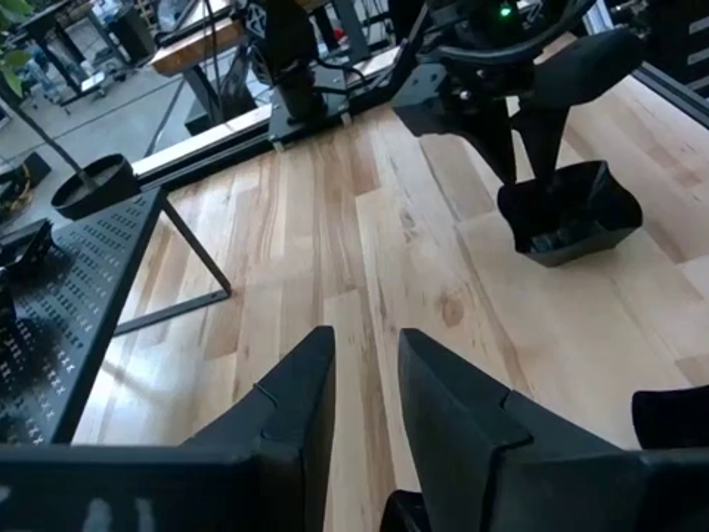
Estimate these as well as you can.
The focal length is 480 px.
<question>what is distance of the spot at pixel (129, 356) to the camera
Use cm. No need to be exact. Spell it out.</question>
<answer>Forty-nine centimetres.</answer>
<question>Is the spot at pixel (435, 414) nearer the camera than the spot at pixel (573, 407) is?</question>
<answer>Yes.</answer>
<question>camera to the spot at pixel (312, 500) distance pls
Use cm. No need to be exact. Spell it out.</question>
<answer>Six centimetres.</answer>
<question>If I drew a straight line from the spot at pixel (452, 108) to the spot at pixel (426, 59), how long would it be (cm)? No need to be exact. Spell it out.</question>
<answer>Five centimetres.</answer>
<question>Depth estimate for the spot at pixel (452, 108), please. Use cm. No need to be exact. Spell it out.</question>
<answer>Thirty-two centimetres.</answer>
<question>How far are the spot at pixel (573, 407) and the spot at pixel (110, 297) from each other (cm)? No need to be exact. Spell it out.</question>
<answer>Thirty-one centimetres.</answer>
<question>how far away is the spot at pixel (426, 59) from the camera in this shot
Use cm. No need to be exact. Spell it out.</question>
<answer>Thirty-five centimetres.</answer>
